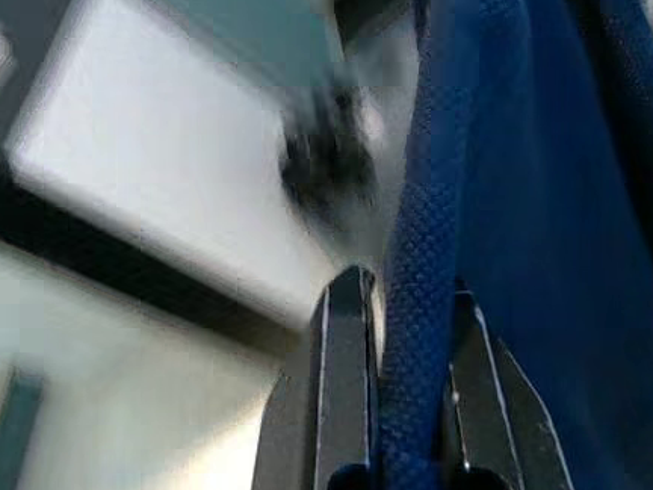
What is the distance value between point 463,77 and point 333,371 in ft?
0.138

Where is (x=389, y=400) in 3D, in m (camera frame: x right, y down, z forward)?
(0.007, 0.018, 0.074)

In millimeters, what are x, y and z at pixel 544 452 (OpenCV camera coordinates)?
(24, 23, 68)

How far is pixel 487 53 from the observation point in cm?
8.7

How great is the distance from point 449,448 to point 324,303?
0.025 metres

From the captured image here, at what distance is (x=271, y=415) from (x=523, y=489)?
3.1 centimetres

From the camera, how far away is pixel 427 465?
0.230 feet

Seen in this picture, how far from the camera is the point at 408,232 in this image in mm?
78

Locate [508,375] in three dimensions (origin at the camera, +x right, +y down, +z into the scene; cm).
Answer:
(2.2, 1.6, 7.5)

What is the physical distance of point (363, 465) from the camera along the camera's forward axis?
65 millimetres

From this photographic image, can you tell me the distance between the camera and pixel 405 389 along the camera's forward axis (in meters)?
0.074

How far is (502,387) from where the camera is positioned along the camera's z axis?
0.073m

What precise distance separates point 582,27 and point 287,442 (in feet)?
0.350

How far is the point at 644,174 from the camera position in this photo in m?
0.133

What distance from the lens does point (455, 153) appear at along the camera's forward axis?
7.8 cm

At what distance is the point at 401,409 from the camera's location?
0.073m

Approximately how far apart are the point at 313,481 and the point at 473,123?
54 millimetres
